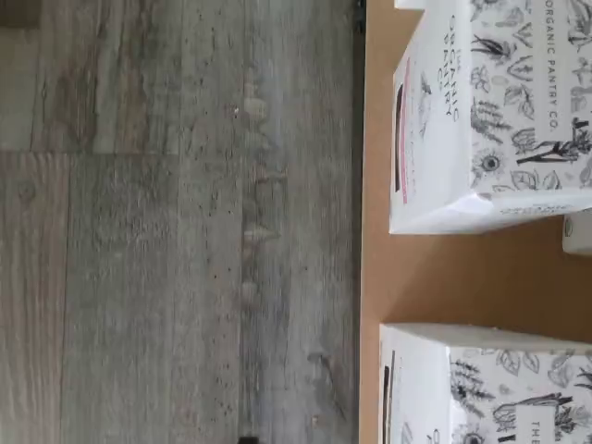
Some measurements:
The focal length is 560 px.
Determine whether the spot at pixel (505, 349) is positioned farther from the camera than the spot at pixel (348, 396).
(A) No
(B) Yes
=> A
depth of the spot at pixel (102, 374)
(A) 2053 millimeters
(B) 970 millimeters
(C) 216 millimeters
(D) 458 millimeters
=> D
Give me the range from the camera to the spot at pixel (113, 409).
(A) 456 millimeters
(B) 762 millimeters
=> A
